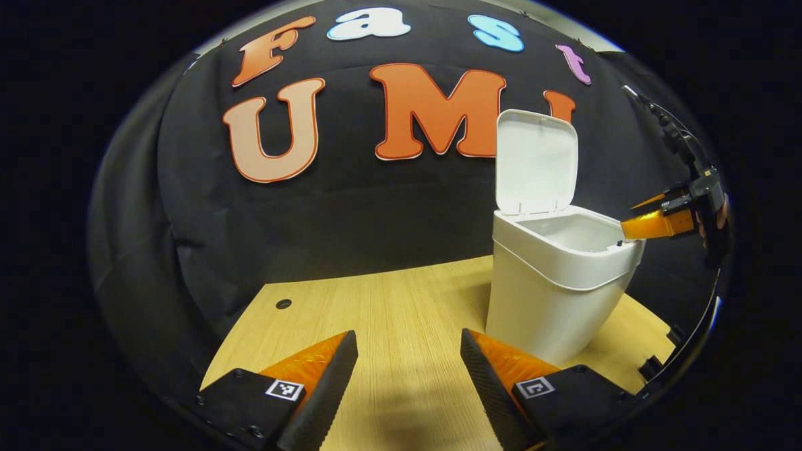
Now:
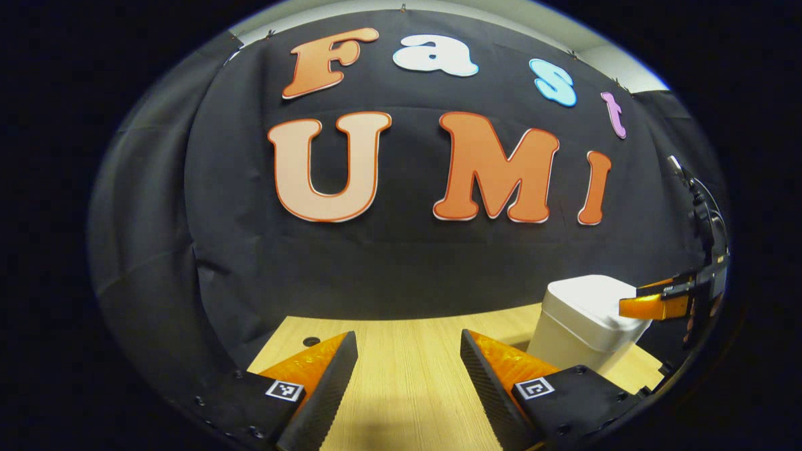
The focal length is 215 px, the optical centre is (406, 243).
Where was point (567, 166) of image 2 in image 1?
[521, 104]
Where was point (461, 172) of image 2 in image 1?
[398, 113]
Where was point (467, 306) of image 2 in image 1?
[438, 254]
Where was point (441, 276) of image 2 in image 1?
[398, 221]
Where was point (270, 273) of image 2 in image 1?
[241, 241]
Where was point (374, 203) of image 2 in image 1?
[318, 155]
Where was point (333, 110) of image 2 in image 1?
[275, 86]
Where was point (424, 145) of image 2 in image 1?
[359, 98]
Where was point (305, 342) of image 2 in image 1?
[278, 305]
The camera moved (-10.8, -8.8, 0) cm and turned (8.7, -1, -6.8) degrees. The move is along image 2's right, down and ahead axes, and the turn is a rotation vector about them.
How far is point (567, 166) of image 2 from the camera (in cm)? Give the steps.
In image 1: (521, 104)
Lens distortion: too large to triangulate
Estimated depth ≈ 48.8 cm
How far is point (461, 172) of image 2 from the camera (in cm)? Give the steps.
In image 1: (398, 113)
Lens distortion: too large to triangulate
Estimated depth ≈ 49.4 cm
